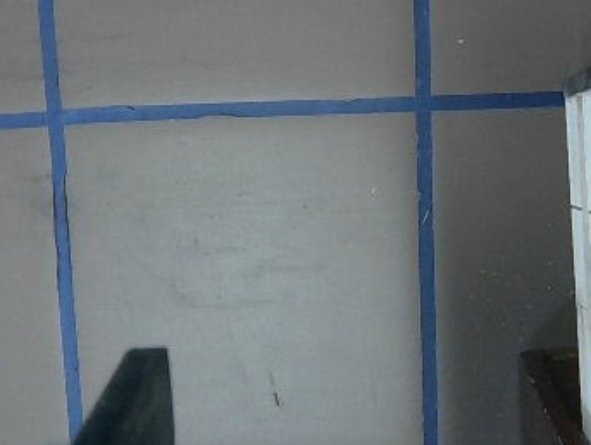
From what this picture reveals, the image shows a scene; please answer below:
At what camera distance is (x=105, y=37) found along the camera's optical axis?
0.515 metres

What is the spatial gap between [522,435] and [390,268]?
0.136m

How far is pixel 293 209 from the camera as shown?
1.710 feet

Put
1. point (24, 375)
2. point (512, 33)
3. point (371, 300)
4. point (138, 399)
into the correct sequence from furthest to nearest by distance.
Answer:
point (24, 375), point (371, 300), point (512, 33), point (138, 399)

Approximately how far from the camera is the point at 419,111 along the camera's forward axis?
0.501 metres

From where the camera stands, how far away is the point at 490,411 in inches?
20.84

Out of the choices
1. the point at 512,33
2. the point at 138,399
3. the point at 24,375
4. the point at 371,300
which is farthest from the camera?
the point at 24,375

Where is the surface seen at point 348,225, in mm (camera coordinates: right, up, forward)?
(34, -2, 519)

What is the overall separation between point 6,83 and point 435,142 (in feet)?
0.912

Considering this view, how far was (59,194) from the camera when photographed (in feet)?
1.760

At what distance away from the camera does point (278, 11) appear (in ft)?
1.641

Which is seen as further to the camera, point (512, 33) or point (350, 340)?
point (350, 340)

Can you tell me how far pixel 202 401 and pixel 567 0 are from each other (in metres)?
0.349

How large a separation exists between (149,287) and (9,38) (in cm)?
18.3

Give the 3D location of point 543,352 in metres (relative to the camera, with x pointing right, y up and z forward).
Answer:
(0.159, -0.084, 0.516)

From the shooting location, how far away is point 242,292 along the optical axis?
0.534 m

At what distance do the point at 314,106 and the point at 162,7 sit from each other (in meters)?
0.114

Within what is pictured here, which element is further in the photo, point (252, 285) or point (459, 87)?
point (252, 285)

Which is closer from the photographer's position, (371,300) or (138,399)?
(138,399)

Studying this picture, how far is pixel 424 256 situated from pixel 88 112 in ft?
0.770

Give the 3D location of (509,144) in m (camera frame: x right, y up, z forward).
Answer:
(0.135, 0.049, 0.499)

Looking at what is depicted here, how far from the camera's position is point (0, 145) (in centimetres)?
53.5

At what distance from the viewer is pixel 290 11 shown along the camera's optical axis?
49.9cm
